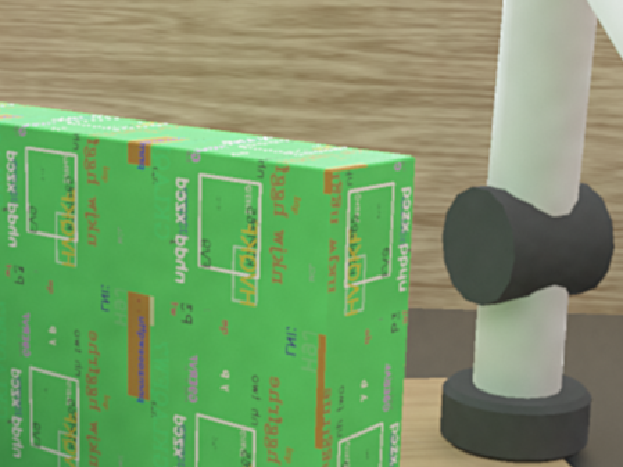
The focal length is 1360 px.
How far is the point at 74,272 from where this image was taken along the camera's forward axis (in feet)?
1.847

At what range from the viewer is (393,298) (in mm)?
522

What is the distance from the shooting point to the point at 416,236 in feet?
3.748

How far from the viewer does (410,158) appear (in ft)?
1.698

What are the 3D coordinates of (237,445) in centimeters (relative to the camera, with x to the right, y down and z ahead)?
(-2.8, 8.2, 52.2)

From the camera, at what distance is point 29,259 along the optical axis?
0.578 metres

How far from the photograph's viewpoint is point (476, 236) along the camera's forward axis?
2.525 ft

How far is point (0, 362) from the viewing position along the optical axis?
1.966ft

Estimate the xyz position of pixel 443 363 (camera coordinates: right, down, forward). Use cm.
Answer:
(9.5, 9.4, 97.5)

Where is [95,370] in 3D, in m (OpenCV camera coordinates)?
(-0.090, 0.057, 0.564)

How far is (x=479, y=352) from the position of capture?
2.601ft

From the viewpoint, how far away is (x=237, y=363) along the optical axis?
20.32 inches
